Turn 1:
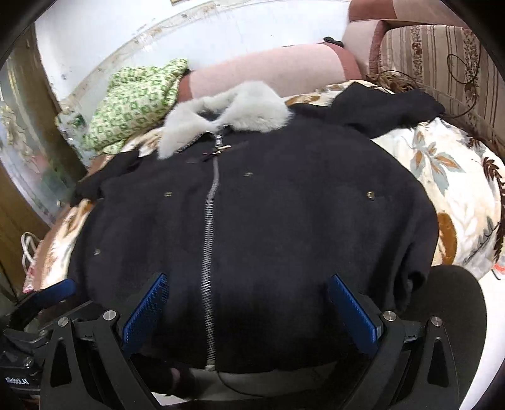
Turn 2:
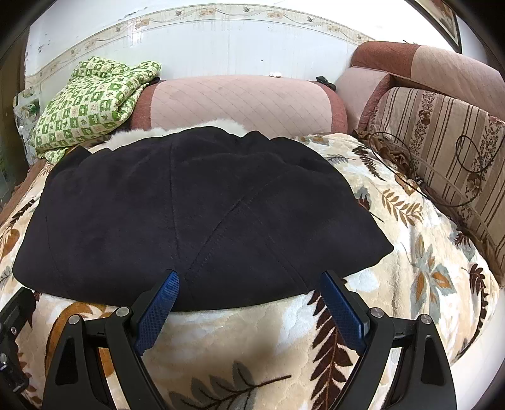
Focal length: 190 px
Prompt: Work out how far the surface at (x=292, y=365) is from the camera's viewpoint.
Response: 13.4cm

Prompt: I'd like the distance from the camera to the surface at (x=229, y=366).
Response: 13.3cm

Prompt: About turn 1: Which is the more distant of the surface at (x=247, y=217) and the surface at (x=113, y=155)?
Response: The surface at (x=113, y=155)

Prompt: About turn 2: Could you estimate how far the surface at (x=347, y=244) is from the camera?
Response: 16.1cm

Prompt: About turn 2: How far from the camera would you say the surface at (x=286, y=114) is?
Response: 57.6cm

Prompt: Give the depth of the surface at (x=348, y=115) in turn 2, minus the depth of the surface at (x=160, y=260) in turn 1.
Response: 45.5cm

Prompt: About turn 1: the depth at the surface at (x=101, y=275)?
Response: 19.0cm

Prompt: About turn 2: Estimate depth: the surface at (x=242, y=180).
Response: 17.9cm

